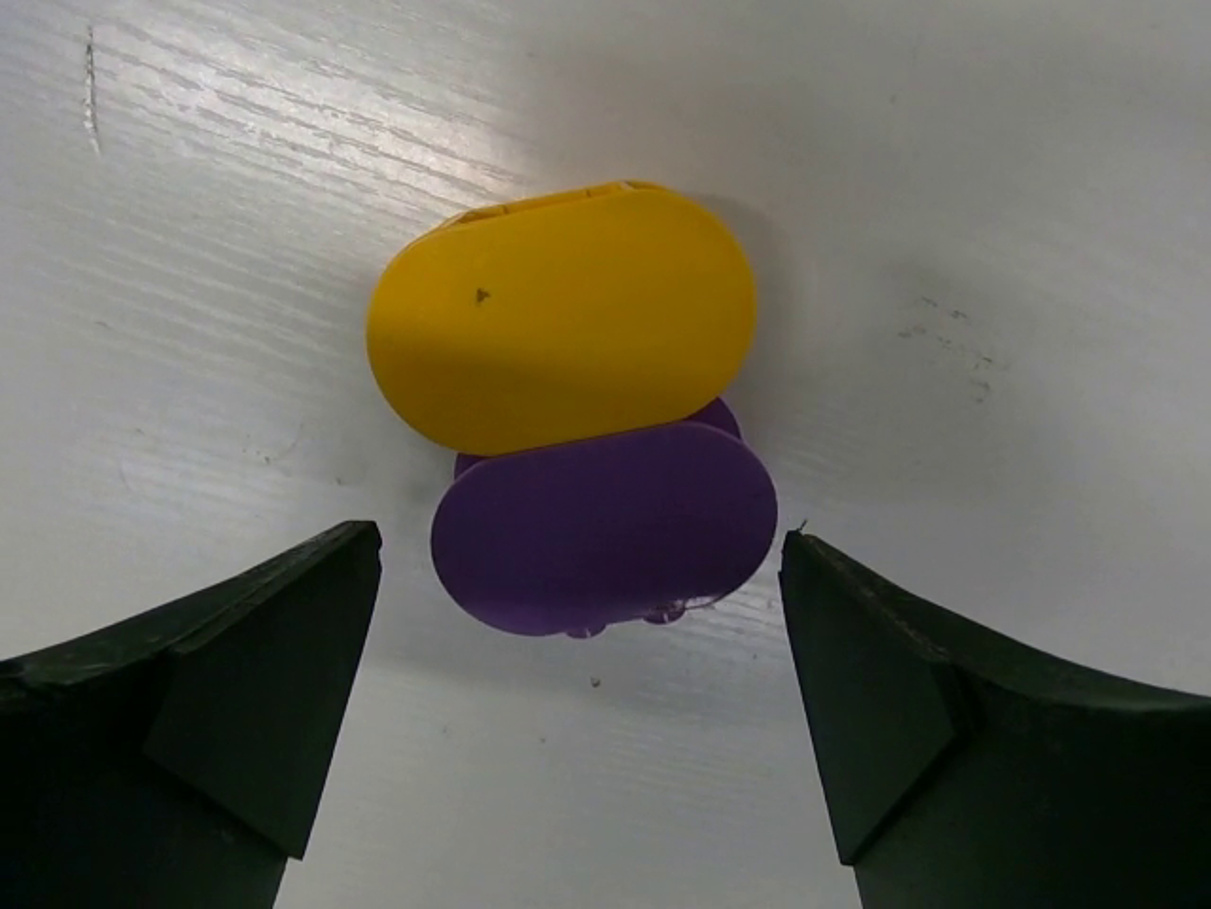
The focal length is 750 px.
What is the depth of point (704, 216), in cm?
11.6
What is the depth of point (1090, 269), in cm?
15.2
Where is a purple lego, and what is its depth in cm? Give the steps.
Location: (606, 527)
Edge pixels: (434, 567), (774, 494)
Size in the image = √((774 − 434)² + (567 − 494)²) = 348 px
Real size ≈ 6.4 cm
Depth = focal length × real size / size in the image = 750 × 6.4 / 348 = 13.8 cm
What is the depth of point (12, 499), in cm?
16.1
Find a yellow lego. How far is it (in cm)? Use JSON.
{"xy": [561, 313], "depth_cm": 11.9}
